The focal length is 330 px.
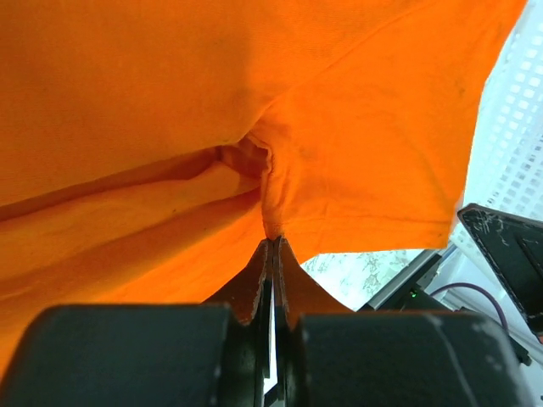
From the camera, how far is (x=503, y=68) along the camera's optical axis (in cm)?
32.1

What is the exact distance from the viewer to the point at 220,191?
0.457 feet

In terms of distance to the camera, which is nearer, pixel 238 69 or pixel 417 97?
pixel 238 69

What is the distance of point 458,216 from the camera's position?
0.229 m

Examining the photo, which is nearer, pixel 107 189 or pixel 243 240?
pixel 107 189

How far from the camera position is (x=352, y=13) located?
13.4 cm

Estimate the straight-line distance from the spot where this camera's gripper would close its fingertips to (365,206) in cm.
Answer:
7.2

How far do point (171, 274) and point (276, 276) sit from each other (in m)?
0.070

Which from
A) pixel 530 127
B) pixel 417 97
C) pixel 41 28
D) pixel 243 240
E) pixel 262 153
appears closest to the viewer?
pixel 41 28

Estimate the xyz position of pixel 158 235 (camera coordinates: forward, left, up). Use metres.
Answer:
(0.130, 0.046, -0.012)

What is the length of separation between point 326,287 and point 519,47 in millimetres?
284

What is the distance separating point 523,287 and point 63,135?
0.270m

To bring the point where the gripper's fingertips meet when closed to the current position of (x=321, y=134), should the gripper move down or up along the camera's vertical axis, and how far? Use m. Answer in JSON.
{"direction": "up", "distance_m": 0.054}

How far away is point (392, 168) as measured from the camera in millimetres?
197

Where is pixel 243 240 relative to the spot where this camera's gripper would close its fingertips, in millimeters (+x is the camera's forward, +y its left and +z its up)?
(23, 15, 0)

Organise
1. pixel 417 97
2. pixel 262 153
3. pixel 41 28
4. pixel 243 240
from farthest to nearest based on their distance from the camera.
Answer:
1. pixel 417 97
2. pixel 243 240
3. pixel 262 153
4. pixel 41 28

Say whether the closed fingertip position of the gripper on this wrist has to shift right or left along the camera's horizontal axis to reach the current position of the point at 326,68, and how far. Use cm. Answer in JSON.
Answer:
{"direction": "right", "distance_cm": 2.4}

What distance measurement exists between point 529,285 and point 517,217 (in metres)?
0.046

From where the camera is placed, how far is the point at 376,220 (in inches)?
7.91

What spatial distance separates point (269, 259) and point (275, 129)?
0.059m

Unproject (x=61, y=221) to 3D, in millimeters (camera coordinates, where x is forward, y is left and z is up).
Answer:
(103, 67, -5)

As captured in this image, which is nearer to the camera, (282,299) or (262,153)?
(282,299)

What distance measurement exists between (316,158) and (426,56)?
0.093 metres

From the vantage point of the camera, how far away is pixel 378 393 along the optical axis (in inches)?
1.13

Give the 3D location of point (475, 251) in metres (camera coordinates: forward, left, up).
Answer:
(0.406, -0.245, -0.057)

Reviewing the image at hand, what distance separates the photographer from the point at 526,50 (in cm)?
29.9

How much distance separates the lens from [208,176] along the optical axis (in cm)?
12.9
